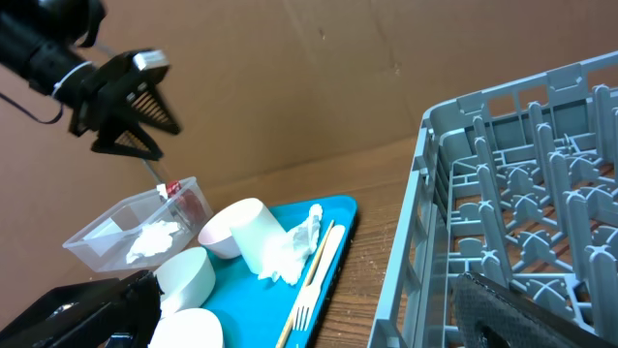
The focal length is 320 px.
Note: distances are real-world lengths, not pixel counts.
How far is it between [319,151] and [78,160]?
69.6cm

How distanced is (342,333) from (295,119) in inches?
18.94

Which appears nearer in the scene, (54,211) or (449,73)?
(449,73)

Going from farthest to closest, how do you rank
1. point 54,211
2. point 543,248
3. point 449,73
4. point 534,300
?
1. point 54,211
2. point 449,73
3. point 543,248
4. point 534,300

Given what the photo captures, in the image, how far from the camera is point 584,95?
346 mm

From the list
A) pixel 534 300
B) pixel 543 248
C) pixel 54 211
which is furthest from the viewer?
pixel 54 211

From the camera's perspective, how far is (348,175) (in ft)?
1.941

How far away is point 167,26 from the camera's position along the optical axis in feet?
2.256

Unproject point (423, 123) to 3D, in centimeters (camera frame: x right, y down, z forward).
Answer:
(14.1, -6.2, 38.7)

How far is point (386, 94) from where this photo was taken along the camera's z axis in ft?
1.926

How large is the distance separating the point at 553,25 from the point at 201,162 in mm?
815

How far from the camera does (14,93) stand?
2.566 ft

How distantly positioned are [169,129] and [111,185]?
749 millimetres

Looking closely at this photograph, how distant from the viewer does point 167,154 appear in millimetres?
938

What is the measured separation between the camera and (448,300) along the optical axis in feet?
0.891

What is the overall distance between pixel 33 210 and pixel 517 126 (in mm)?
1047

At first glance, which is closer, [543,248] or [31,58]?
[543,248]

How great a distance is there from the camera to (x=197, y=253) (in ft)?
1.580

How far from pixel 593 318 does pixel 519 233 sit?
9.8cm

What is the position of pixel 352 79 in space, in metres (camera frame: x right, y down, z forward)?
(0.082, -0.180, 0.596)

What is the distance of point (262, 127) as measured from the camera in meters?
0.741

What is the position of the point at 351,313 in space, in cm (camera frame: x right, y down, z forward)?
(4.3, 14.1, 31.9)

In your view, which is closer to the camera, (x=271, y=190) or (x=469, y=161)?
(x=469, y=161)
